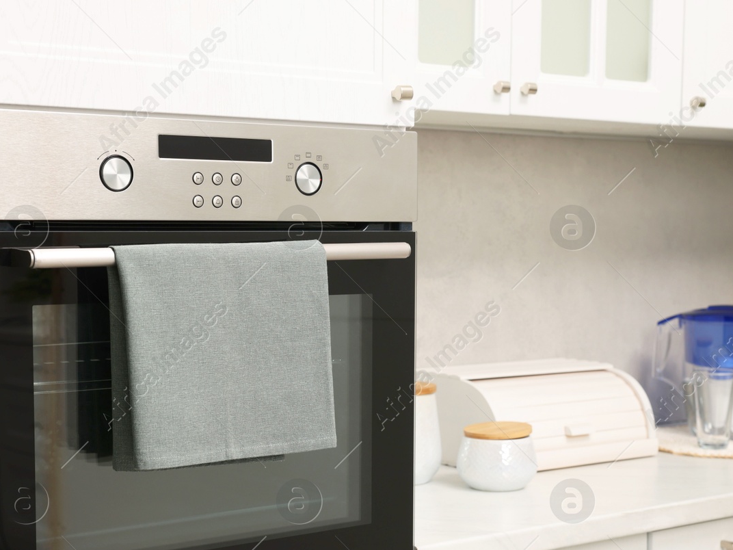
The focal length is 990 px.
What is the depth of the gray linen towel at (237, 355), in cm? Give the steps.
Endpoints: (222, 243), (222, 462)
Real span ≈ 23.7 cm
Span in the image = 462 - 243 = 219 px
Distance = focal length × real span / span in the image = 990 × 23.7 / 219 = 107.1 cm
